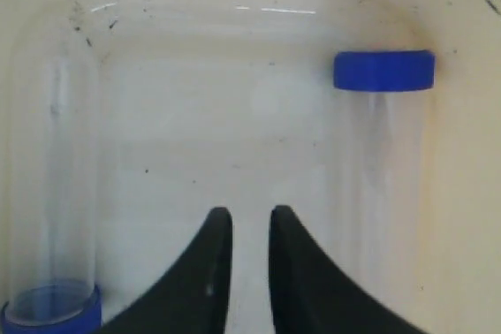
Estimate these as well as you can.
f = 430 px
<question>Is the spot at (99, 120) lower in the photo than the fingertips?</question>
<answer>No</answer>
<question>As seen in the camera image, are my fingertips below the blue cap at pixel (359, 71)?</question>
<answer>Yes</answer>
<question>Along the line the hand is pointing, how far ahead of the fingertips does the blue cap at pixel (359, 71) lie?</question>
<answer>Approx. 1.8 in</answer>
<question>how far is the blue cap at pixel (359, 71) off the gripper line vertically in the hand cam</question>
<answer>Up: 1.4 in</answer>
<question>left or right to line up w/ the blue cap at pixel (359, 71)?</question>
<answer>Right</answer>
